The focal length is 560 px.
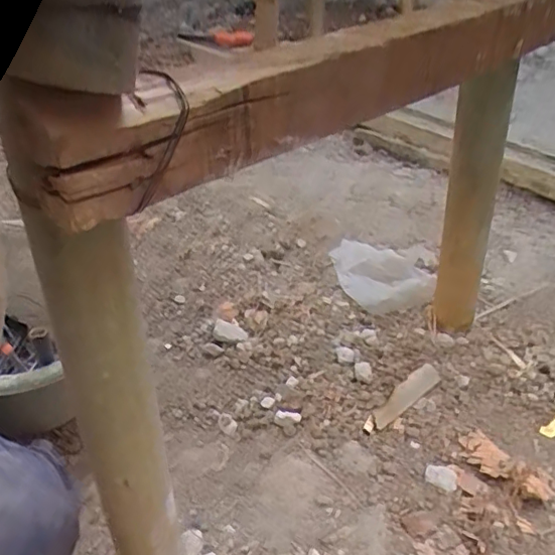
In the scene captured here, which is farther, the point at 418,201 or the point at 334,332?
the point at 418,201

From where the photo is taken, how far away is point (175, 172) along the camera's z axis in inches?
11.29

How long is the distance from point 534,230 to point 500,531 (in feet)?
2.07

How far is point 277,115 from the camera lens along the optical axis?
0.33 meters

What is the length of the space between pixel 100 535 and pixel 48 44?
502mm

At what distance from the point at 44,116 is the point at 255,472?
1.588 ft

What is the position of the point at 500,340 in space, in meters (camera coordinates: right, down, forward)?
(0.307, 0.089, 0.795)

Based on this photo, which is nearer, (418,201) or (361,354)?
(361,354)

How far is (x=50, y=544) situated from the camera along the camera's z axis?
0.42 meters

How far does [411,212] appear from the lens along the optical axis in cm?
107.6

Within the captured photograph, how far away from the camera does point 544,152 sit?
1136mm

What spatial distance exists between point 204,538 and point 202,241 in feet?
1.78

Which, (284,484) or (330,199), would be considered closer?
(284,484)

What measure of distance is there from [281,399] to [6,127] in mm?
509

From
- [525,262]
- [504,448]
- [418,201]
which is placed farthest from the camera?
[418,201]

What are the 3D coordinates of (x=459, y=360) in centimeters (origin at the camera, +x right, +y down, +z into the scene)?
(24.5, 11.2, 77.0)

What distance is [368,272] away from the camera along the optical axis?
921 millimetres

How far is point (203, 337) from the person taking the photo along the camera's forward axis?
785mm

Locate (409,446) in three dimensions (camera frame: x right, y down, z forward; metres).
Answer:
(0.153, 0.197, 0.655)

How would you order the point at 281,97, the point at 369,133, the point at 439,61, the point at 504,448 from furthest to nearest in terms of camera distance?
the point at 369,133, the point at 504,448, the point at 439,61, the point at 281,97

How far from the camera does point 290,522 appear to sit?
0.57m

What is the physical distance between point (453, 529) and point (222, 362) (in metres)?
0.34

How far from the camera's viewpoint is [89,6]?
21.7 centimetres
